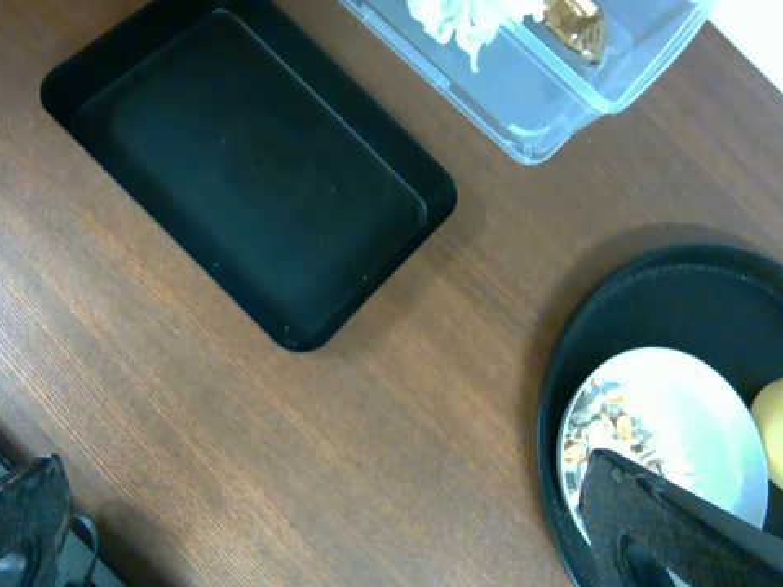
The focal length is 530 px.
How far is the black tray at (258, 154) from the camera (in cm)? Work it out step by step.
True span ≈ 19.1 cm
Opposite edges: (166, 229), (333, 61)
Apparent span = √((333 − 166)² + (229 − 61)²) = 237 px
Depth = focal length × true span ÷ apparent span = 530 × 19.1 ÷ 237 = 42.7 cm
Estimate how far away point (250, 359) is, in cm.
39.0
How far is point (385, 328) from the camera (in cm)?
41.4
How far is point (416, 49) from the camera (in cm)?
46.5
